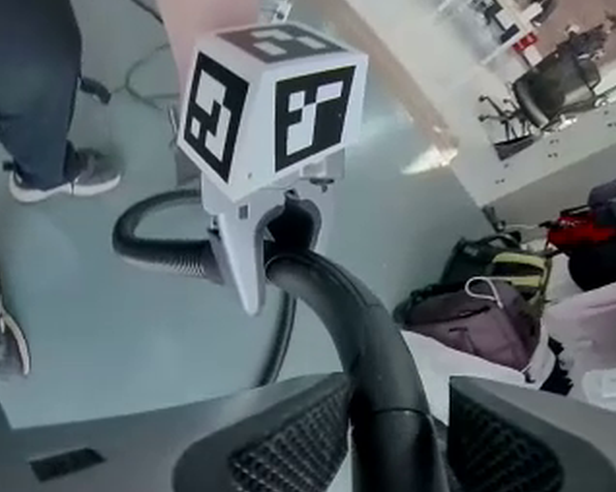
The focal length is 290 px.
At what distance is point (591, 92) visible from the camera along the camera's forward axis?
1783 mm

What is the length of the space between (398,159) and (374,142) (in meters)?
0.138

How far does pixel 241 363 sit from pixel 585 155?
1995 millimetres

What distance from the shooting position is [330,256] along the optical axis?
993mm

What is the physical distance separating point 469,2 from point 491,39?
2.209 feet

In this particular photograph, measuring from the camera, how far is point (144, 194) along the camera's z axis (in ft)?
2.683

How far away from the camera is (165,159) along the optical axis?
0.867 metres

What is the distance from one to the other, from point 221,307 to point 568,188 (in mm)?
1962

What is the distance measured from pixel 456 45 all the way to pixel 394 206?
3.076 metres

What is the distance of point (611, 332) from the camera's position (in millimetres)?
644

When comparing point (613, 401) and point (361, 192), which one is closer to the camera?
point (613, 401)

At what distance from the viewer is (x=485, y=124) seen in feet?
7.962

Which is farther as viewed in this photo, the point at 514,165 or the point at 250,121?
the point at 514,165

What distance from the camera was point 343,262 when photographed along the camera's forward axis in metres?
1.009

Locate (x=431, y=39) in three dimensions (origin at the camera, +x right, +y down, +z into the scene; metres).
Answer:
(1.186, -2.236, 2.536)

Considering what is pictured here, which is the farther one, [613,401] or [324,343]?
[324,343]

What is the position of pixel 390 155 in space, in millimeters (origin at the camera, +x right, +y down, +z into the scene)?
(358, -411, 1252)

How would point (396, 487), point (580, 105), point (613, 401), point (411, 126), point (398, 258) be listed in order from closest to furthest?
1. point (396, 487)
2. point (613, 401)
3. point (398, 258)
4. point (411, 126)
5. point (580, 105)

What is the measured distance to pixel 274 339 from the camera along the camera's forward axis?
33.11 inches

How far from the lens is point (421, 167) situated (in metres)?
1.326

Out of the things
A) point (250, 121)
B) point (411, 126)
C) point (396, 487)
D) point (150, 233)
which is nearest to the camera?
point (396, 487)

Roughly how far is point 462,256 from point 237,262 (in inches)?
46.23

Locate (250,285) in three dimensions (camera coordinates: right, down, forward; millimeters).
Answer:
(-41, 28, 214)
